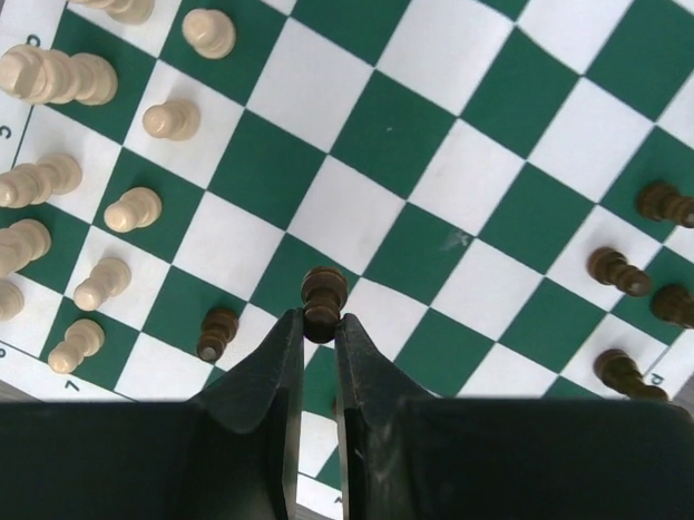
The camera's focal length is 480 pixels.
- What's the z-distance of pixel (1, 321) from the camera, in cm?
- That's 21.1 cm.
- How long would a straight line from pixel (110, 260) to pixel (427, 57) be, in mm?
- Looks like 154 mm.
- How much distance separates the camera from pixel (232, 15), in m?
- 0.176 m from the camera.
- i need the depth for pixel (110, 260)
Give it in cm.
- Approximately 20.2 cm.
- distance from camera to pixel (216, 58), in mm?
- That's 177 mm.
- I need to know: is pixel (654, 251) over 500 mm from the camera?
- Nope
